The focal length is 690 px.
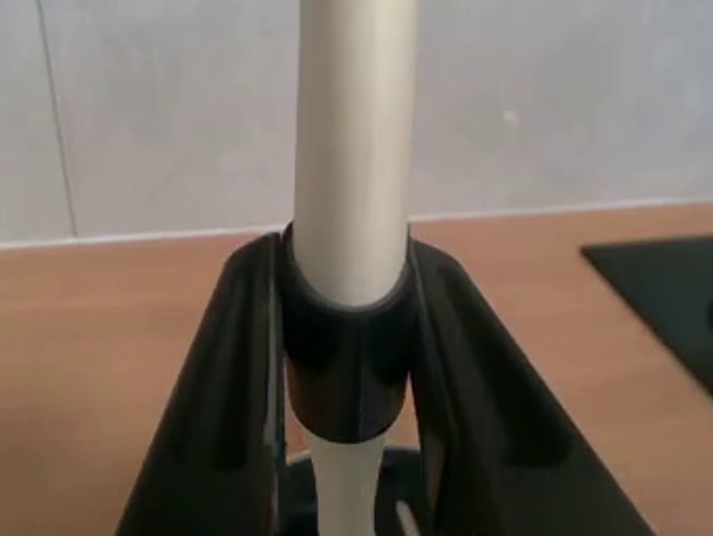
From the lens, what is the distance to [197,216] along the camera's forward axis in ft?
2.278

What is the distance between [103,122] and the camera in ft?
1.997

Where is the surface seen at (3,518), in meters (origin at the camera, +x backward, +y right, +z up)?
(-0.391, -0.220, -0.155)

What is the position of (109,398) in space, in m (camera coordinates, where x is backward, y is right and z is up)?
(-0.484, -0.185, -0.098)

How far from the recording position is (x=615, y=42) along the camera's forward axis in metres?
0.722

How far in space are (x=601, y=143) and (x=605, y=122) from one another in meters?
0.027

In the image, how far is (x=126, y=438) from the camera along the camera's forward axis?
45.9cm

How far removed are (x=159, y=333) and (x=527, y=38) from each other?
1.488 feet

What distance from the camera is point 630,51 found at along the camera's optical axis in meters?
0.736

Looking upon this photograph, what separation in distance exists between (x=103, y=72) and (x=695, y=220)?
715 mm

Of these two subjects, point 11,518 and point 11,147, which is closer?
point 11,518

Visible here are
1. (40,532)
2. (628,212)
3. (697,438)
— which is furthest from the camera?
(628,212)

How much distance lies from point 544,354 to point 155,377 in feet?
1.120

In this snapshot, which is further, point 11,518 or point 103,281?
point 103,281

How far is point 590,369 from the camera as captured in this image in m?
0.617

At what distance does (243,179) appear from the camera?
0.685 meters

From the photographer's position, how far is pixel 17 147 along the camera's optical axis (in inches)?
23.48
